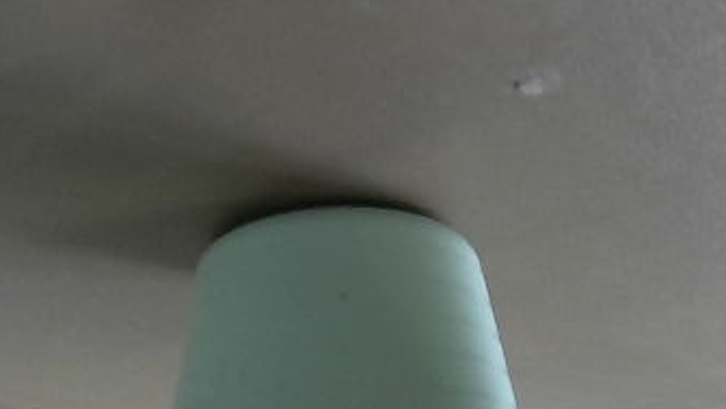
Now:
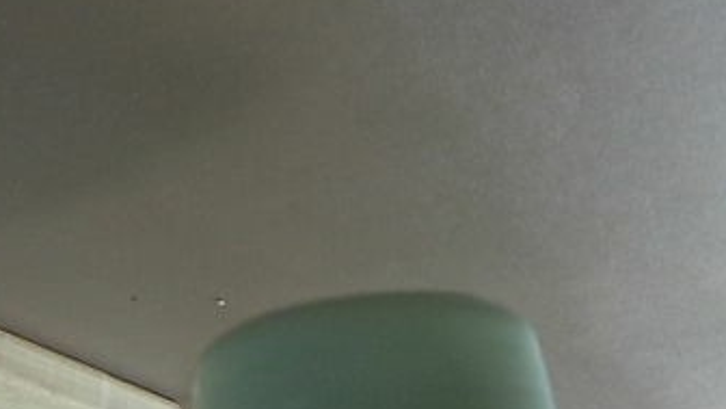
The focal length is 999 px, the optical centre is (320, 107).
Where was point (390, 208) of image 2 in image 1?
hidden
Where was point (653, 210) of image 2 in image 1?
out of view
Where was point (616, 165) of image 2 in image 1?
[713, 298]
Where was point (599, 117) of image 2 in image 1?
[679, 271]
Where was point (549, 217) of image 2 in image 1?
[656, 335]
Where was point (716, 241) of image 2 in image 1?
out of view
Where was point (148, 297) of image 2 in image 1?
out of view
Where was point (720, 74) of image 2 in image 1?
out of view
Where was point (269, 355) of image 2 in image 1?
out of view
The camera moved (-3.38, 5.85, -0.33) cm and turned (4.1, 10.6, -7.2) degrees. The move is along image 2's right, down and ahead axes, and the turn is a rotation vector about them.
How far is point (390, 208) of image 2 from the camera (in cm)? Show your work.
In image 1: hidden, so can't triangulate
Depth by eye ≈ 27.4 cm
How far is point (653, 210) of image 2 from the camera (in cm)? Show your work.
In image 1: out of view, so can't triangulate
Depth by eye ≈ 27.9 cm
